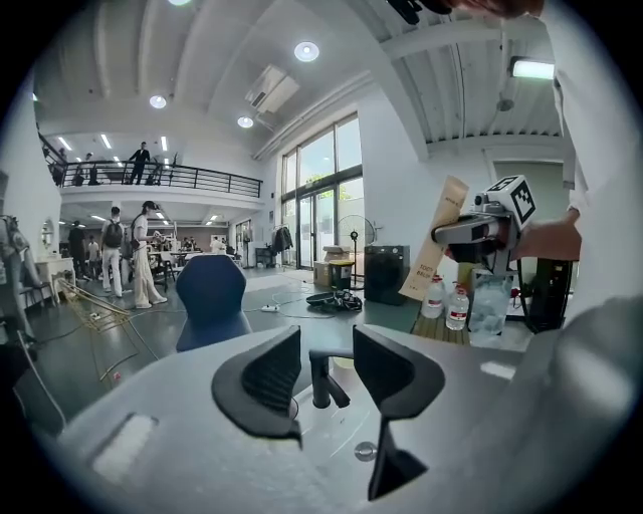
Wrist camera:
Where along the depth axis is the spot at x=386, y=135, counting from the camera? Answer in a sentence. That's 256 centimetres.
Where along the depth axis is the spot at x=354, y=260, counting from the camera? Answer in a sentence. That's 328 centimetres.
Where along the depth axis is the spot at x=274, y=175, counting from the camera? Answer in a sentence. That's 532 centimetres.
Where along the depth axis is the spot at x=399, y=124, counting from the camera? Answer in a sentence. That's 234 centimetres.
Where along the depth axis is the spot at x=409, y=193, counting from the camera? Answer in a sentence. That's 245 centimetres.
